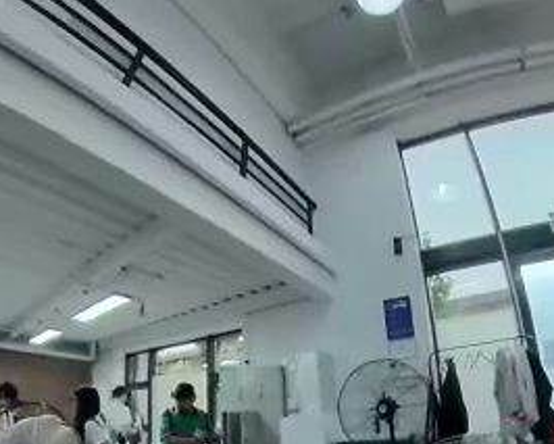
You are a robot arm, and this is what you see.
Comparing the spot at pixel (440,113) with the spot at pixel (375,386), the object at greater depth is the spot at pixel (440,113).
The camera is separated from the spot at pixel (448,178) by 3.8 meters.
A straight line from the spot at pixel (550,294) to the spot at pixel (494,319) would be 0.7 meters long.
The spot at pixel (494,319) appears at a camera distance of 2.7 meters.
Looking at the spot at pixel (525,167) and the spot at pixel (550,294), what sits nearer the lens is the spot at pixel (550,294).
